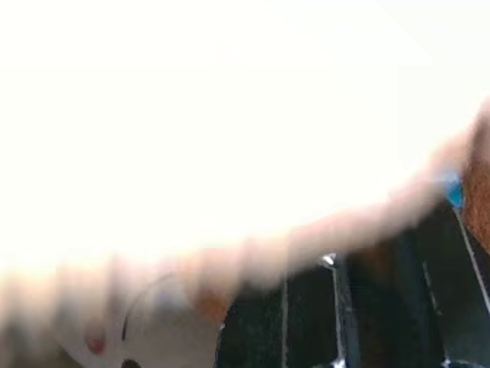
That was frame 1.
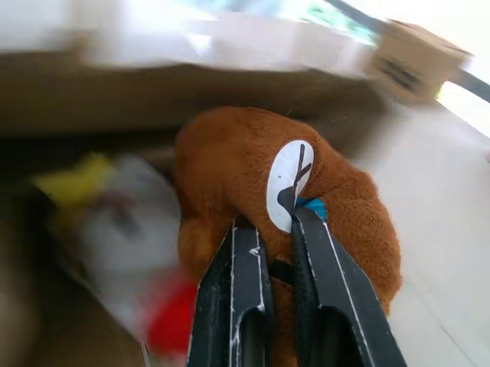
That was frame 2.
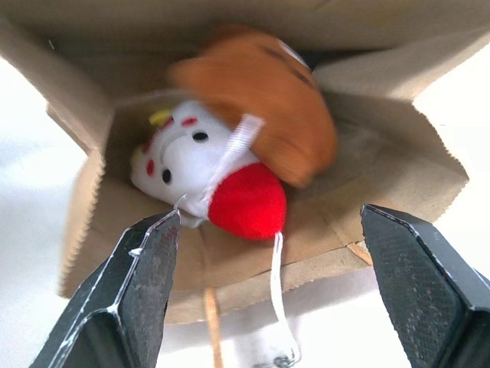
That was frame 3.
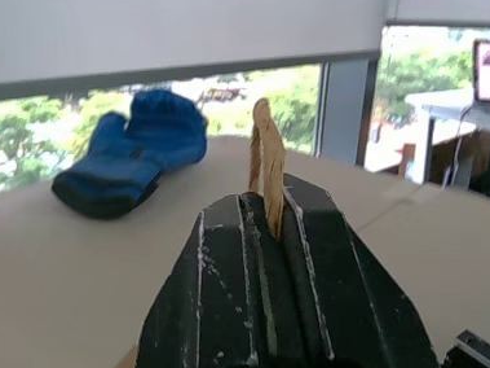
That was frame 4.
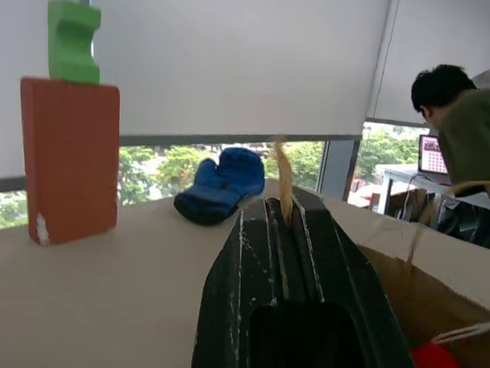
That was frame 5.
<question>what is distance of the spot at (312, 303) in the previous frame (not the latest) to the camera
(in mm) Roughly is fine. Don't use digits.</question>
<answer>Sixty-three millimetres.</answer>
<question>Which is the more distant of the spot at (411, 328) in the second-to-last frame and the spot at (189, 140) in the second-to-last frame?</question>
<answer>The spot at (189, 140) in the second-to-last frame.</answer>
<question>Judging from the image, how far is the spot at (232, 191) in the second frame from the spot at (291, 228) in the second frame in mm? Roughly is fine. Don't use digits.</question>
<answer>Twenty millimetres.</answer>
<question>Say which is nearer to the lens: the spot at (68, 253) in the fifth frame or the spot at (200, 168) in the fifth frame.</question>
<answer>The spot at (68, 253) in the fifth frame.</answer>
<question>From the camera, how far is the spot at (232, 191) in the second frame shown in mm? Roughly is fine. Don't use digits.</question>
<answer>Eighty-eight millimetres.</answer>
